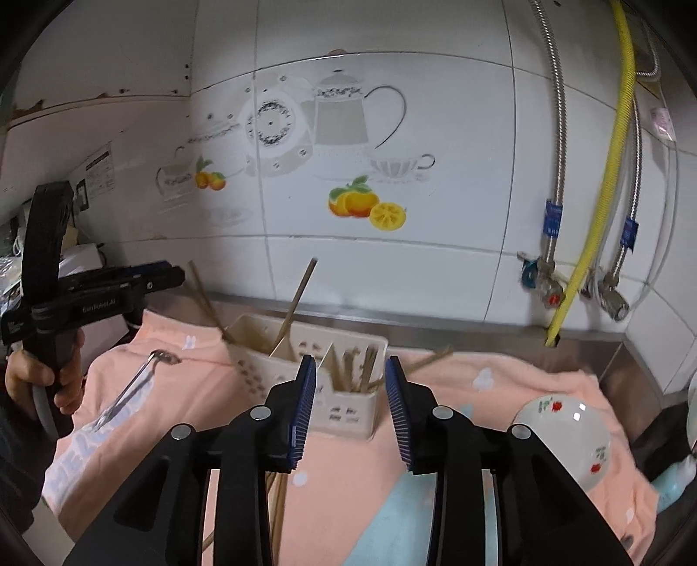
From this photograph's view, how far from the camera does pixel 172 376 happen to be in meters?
0.41

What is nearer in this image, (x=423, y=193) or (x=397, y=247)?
(x=423, y=193)

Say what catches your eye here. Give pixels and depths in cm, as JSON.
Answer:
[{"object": "holder", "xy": [349, 413], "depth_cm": 29.5}, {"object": "metal utensil", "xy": [131, 387], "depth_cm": 36.7}]

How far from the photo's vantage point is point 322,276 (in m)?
0.39

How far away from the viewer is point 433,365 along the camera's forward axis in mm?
377

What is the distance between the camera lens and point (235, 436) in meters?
0.07

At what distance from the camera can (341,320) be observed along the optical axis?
393mm

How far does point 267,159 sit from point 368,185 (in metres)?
0.14

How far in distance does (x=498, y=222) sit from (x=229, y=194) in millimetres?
377

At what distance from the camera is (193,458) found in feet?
0.18

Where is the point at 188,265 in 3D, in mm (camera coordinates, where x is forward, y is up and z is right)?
(445, 58, -303)

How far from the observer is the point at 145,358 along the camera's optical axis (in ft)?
1.35

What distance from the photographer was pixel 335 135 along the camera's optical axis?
0.932 ft

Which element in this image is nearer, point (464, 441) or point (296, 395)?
point (464, 441)

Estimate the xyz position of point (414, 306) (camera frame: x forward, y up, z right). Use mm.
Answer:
(380, -15, 97)

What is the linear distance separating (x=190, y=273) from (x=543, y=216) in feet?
1.94

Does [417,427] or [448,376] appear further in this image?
[448,376]

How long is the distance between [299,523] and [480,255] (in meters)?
0.40
